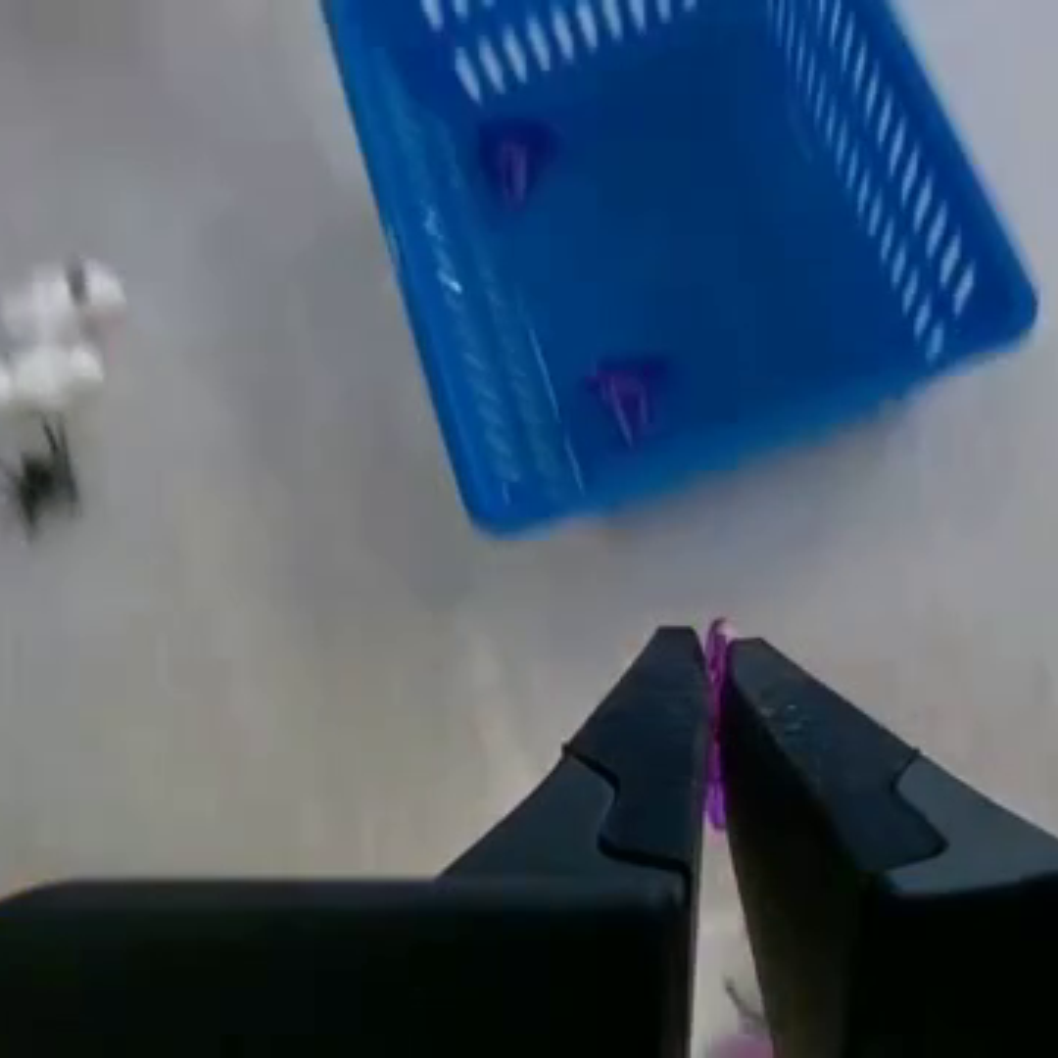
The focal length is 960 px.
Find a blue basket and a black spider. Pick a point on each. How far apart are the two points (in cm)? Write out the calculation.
Blue basket: at (697, 245), depth ≈ 24.9 cm
Black spider: at (39, 486), depth ≈ 27.4 cm
Gap in the image plane ≈ 19.8 cm
Depth gap = 27.4 − 24.9 = 2.5 cm
Distance = √(gap in the image plane² + depth gap²) = √(19.8² + 2.5²) = 20.0 cm
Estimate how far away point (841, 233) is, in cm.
24.0
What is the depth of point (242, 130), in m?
0.29
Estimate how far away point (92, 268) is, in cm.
29.0
